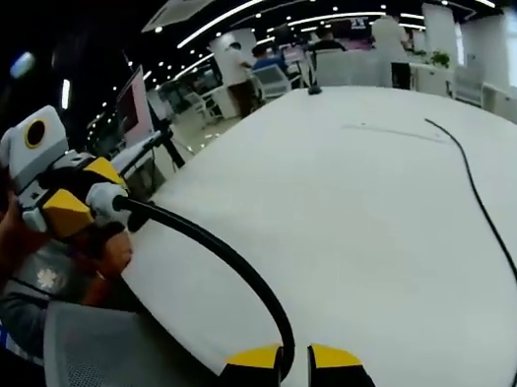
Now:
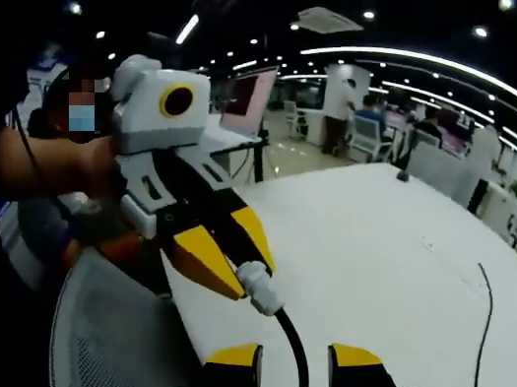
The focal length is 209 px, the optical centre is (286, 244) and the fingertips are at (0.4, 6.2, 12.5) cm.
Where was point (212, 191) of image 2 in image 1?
[74, 168]
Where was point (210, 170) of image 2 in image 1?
[75, 159]
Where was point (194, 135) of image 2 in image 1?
[60, 148]
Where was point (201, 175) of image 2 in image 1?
[68, 166]
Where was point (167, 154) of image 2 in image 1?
[47, 172]
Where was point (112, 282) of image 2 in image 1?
[84, 318]
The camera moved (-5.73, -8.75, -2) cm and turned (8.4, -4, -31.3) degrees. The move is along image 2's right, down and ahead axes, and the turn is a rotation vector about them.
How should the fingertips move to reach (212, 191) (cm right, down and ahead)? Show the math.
Same point in image 1: (74, 168)
Lens distortion: too large to triangulate
Depth ≈ 14.1 cm
Right of the camera ≈ -5.4 cm
Down from the camera ≈ -3.8 cm
Offset = (right, down, depth) - fingertips = (-5.4, -3.8, 14.1) - (0.4, 6.2, 12.5) = (-5.8, -10.0, 1.6) cm
Between the fingers? no
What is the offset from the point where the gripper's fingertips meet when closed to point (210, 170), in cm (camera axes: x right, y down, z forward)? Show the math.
Same point in image 1: (75, 159)
Lens distortion: too large to triangulate
Depth ≈ 15.2 cm
Right of the camera ≈ -6.1 cm
Down from the camera ≈ -5.9 cm
Offset = (right, down, depth) - fingertips = (-6.1, -5.9, 15.2) - (0.4, 6.2, 12.5) = (-6.5, -12.1, 2.7) cm
Between the fingers? no
